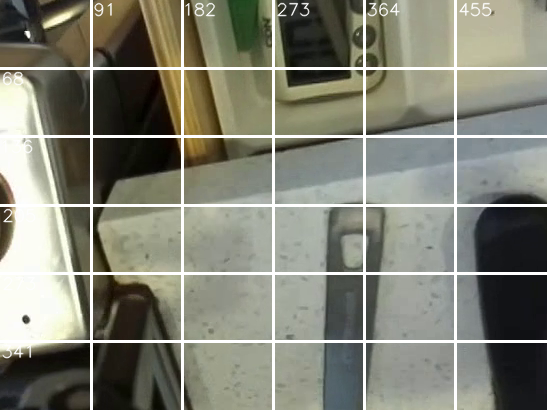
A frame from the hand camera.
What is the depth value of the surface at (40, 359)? 28.2 centimetres
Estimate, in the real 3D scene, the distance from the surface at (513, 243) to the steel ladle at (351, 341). 7.8 centimetres
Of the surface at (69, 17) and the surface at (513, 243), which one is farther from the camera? the surface at (69, 17)
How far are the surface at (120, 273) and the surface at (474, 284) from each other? 14.0 centimetres
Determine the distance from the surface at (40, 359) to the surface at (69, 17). 21.0 centimetres
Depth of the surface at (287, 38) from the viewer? 39.0 centimetres
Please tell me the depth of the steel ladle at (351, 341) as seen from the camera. 30.6 centimetres
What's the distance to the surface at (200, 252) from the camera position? 28.7 centimetres
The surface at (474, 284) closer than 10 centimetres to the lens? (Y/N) N
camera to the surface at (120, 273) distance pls 29.2 centimetres
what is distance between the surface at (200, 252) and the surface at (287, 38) 15.1 centimetres
